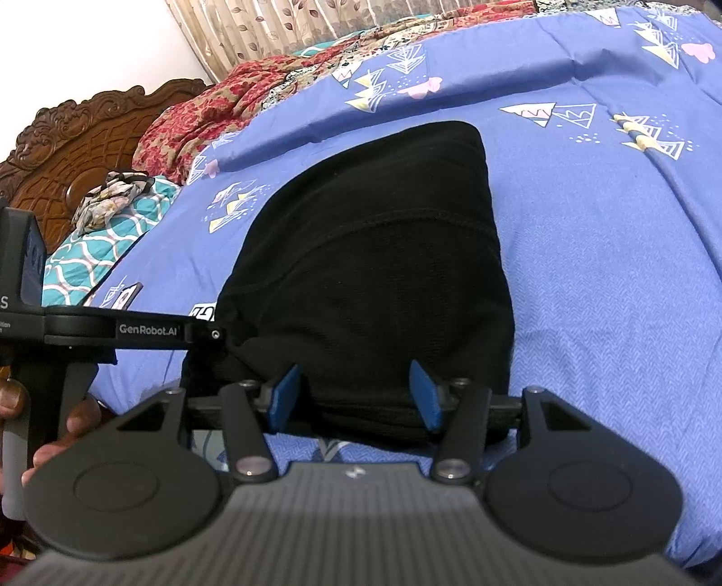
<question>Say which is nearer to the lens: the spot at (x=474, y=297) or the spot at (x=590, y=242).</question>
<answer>spot at (x=474, y=297)</answer>
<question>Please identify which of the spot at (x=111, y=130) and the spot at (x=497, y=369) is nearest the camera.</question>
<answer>spot at (x=497, y=369)</answer>
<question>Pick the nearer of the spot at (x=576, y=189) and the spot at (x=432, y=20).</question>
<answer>spot at (x=576, y=189)</answer>
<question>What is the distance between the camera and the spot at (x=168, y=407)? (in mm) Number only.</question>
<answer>73</answer>
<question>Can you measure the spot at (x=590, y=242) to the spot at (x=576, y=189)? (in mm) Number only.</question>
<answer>70</answer>
